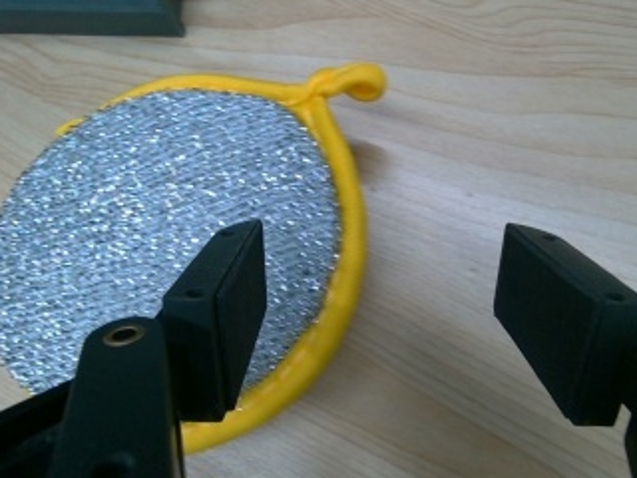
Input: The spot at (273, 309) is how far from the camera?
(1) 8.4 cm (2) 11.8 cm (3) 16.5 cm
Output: 2
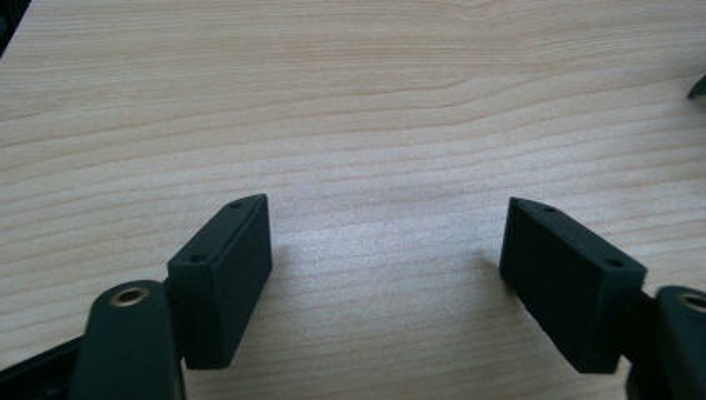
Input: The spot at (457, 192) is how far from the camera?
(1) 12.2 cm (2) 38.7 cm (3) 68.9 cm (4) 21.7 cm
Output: 1
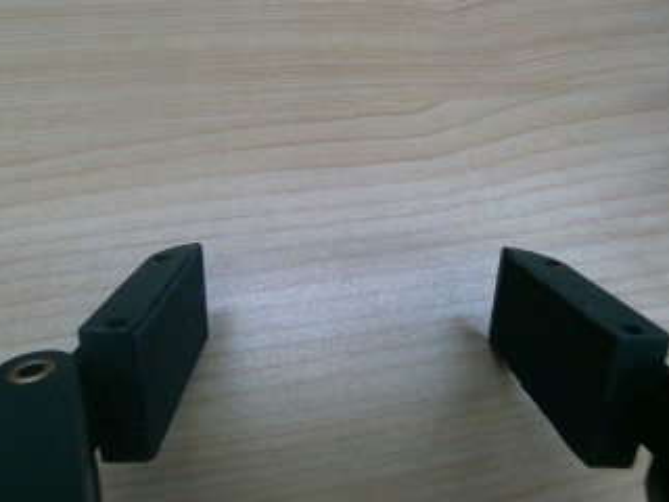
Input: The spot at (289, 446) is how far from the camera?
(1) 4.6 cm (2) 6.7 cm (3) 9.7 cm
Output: 3
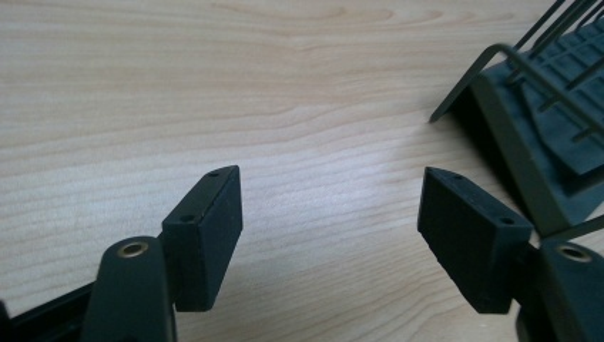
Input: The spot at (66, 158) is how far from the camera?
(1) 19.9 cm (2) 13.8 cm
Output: 2
